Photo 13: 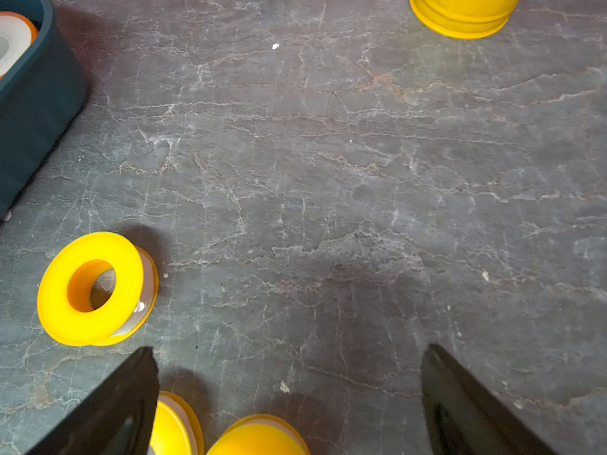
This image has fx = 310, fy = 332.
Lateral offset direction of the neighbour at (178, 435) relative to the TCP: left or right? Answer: left
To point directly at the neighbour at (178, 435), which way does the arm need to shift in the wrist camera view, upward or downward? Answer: down
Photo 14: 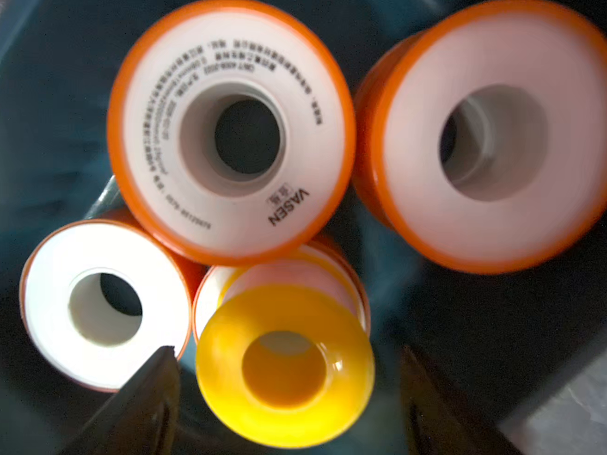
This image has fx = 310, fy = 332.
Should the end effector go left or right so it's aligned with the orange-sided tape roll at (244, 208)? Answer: left
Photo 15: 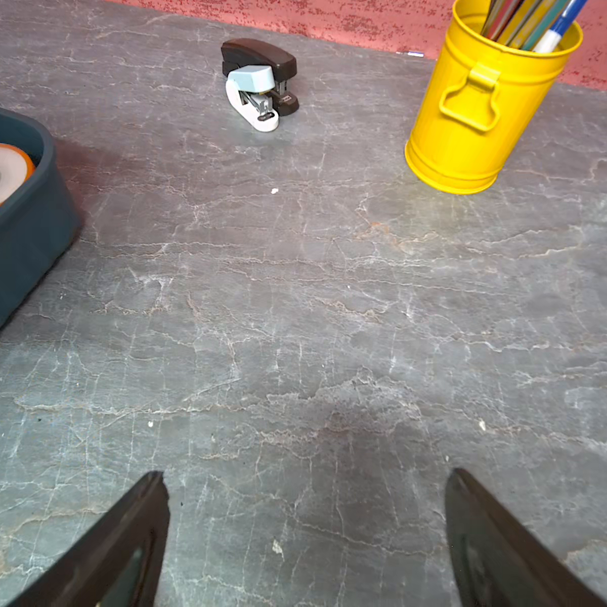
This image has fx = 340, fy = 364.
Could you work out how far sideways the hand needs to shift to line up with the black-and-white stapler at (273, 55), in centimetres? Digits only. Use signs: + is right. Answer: -3.1
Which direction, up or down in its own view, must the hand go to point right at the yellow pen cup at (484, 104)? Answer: up
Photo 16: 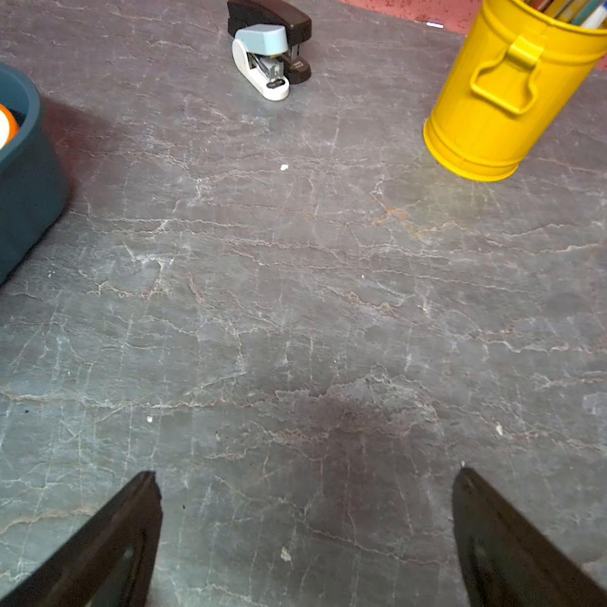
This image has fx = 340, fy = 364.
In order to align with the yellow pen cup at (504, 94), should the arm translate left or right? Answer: right
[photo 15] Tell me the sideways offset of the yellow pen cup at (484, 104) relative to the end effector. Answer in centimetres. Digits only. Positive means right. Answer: 13.4
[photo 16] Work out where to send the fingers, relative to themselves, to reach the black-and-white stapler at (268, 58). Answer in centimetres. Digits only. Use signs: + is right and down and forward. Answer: (-3.2, -13.0, 30.3)
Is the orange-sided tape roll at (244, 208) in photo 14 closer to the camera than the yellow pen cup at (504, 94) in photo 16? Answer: yes
